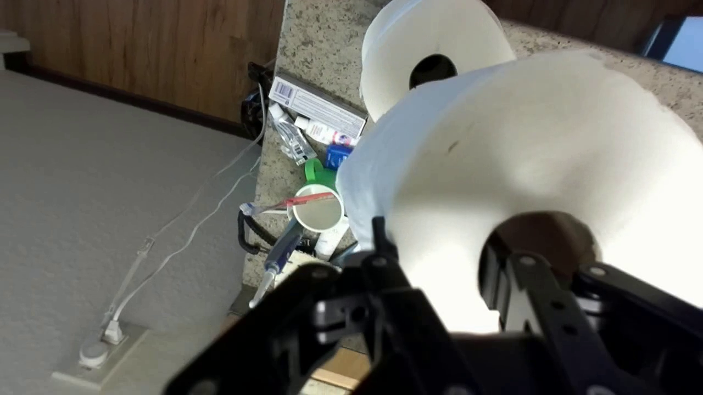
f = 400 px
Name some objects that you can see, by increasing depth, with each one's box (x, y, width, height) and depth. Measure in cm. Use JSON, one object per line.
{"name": "white plug", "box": [79, 341, 29, 28], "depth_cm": 56.5}
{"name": "white power cord", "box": [101, 84, 166, 259], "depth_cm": 59.5}
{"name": "white plug", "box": [103, 320, 21, 25], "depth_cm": 59.5}
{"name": "white tube", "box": [294, 116, 64, 30], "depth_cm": 60.5}
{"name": "small blue container", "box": [325, 145, 28, 25], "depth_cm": 61.1}
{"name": "toothpaste tube", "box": [269, 104, 48, 61], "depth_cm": 62.7}
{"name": "white tube", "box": [315, 217, 34, 44], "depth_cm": 67.7}
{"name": "toothbrush", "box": [239, 192, 95, 25], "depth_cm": 69.3}

